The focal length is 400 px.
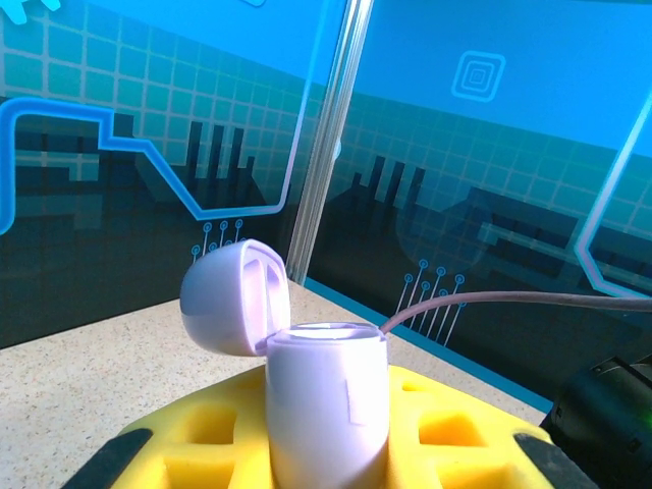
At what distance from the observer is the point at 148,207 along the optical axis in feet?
1.869

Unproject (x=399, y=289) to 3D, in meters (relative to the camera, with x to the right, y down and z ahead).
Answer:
(0.149, 0.092, 0.800)

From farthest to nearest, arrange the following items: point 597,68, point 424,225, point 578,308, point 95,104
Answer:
point 424,225 → point 578,308 → point 597,68 → point 95,104

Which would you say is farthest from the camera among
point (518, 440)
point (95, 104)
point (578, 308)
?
point (578, 308)

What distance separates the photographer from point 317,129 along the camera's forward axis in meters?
0.821

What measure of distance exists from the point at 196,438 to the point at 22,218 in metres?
0.499

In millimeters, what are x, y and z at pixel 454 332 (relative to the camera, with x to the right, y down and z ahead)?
(243, 167, 747)

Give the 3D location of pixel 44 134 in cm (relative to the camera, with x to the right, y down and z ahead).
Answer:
(-31.0, -12.0, 43.2)

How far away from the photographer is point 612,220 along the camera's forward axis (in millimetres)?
589

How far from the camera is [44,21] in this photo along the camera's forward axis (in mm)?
399

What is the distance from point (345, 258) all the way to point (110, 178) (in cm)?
49.1

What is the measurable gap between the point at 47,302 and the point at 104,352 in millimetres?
95

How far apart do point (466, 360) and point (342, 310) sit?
0.248 metres

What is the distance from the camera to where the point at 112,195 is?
0.520 meters

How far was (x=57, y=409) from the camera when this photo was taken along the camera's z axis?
1.347 ft

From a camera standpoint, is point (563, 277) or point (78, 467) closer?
point (78, 467)

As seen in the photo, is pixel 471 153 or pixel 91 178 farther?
pixel 471 153

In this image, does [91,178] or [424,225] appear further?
[424,225]

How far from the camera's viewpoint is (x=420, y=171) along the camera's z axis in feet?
2.442

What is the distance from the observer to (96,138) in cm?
47.8

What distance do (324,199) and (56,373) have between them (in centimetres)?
57.0

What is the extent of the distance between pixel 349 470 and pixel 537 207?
0.686 meters

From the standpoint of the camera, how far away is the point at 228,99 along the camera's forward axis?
617 mm
